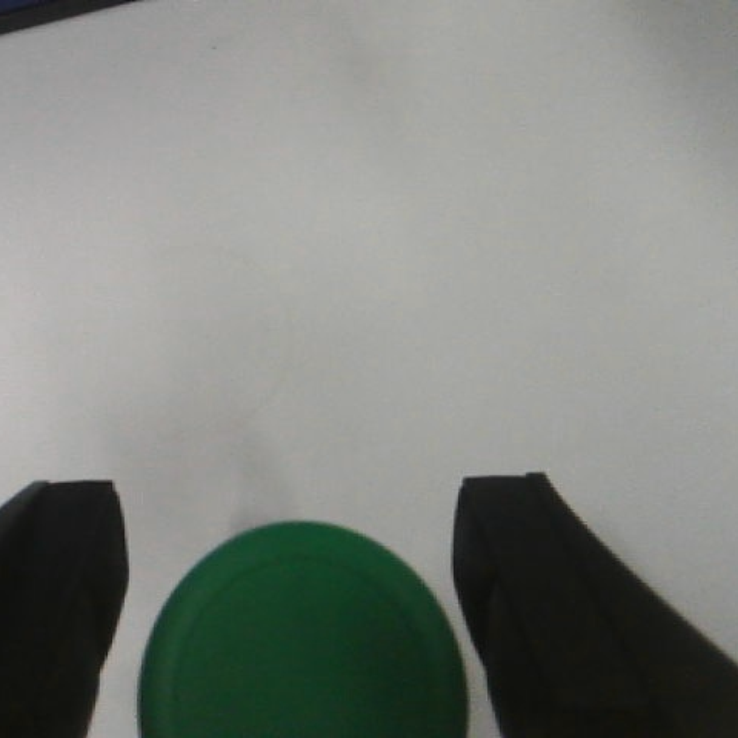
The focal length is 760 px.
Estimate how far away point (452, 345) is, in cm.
18.9
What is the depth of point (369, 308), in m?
0.196
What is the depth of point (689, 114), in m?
0.202
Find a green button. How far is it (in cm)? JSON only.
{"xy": [302, 631], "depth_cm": 11.9}
